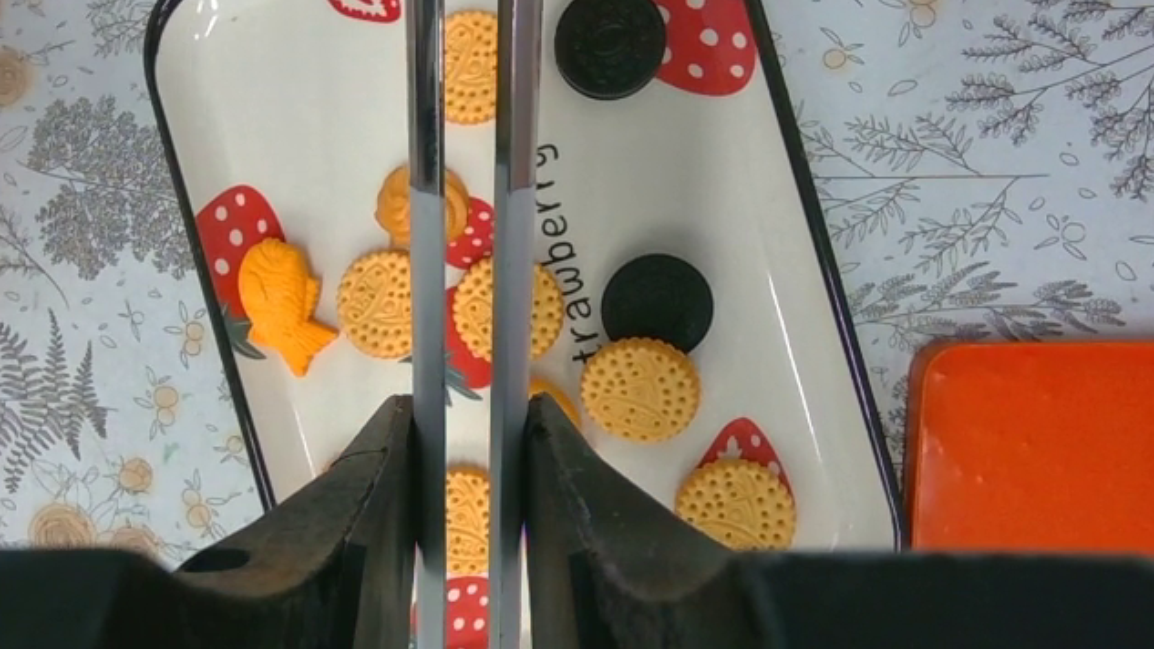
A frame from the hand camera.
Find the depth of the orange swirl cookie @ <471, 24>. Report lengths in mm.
The camera is 341 millimetres from the orange swirl cookie @ <471, 24>.
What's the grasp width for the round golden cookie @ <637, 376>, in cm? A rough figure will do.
About 5 centimetres across.
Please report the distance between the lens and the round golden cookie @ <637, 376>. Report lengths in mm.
321 millimetres from the camera.
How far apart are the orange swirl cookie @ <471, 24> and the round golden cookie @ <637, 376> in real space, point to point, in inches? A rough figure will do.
7 inches or so.
